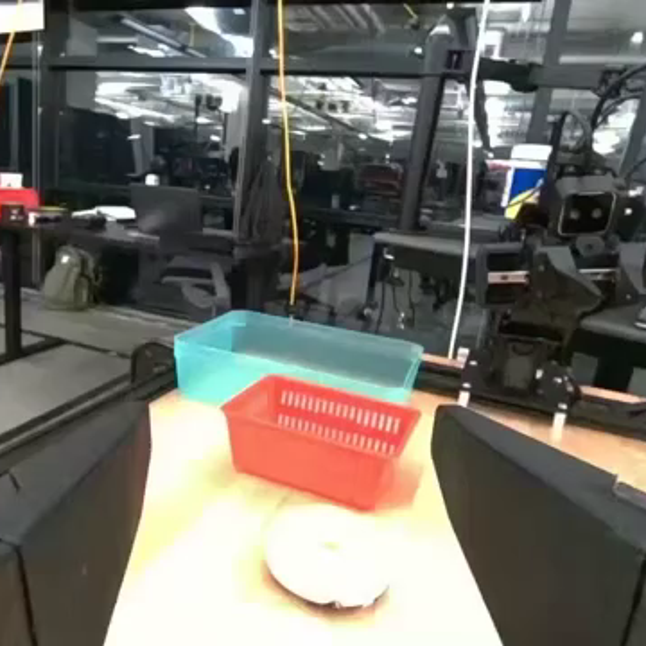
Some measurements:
Query: offset fingertips→the basket @ (341, 451), gripper frame, all three axes
Result: Right: 0.073 meters / down: 0.196 meters / forward: 0.308 meters.
